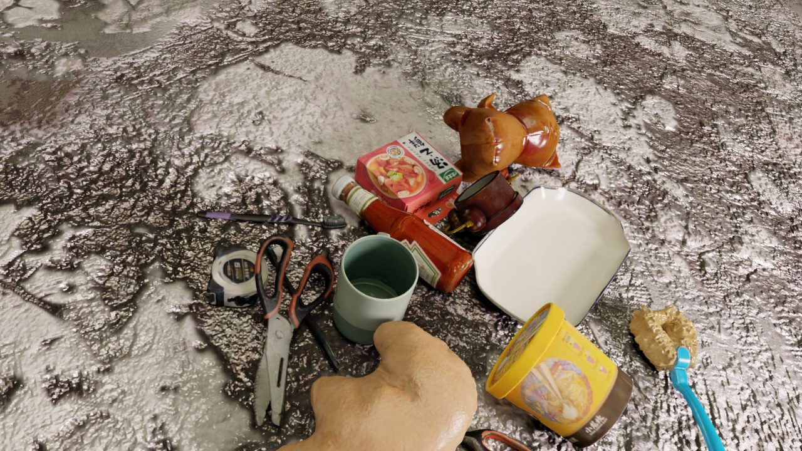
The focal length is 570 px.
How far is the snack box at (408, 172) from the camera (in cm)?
80.3
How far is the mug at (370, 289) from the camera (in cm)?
64.2
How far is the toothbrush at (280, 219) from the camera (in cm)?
73.2
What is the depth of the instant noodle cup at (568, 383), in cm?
61.2
